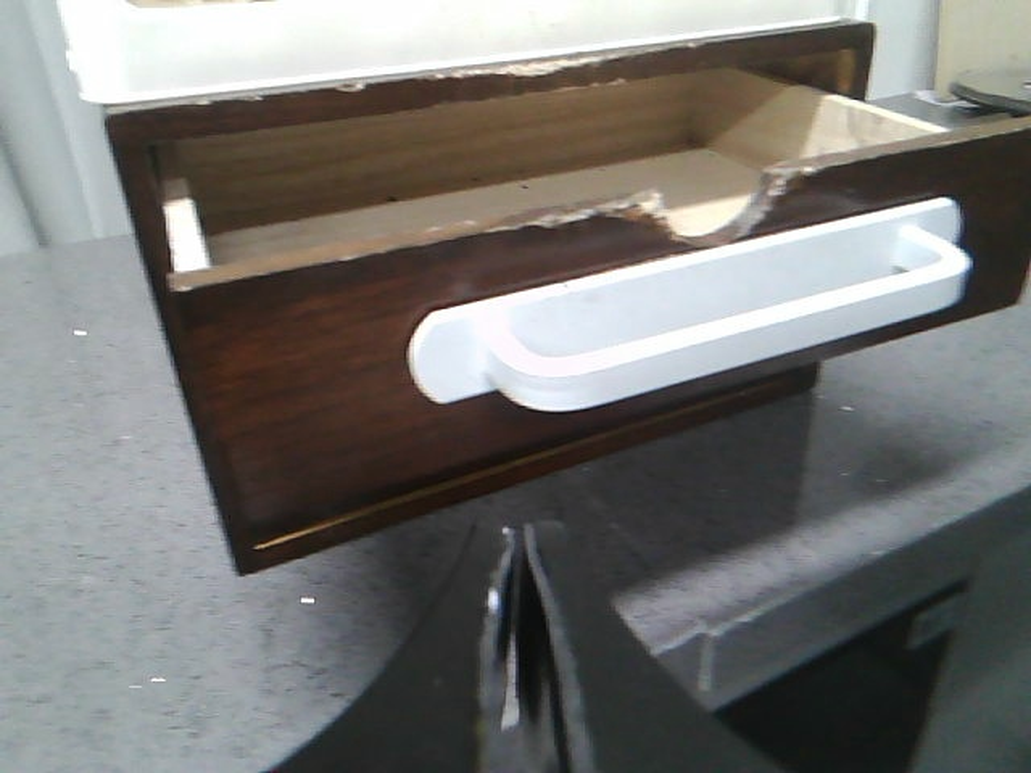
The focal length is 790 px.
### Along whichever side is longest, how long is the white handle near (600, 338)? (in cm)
18.0 centimeters

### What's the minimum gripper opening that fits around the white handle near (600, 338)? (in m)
0.037 meters

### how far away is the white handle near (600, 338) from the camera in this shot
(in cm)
23.7 centimeters

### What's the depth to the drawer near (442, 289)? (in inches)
8.8 inches

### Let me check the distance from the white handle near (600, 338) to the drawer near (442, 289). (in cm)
5.0 centimeters

